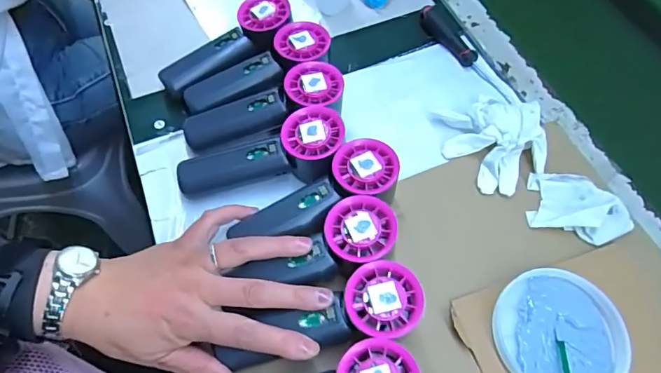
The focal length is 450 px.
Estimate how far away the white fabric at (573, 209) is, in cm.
41.3
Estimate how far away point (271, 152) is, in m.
0.391
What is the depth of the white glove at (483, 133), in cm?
44.0
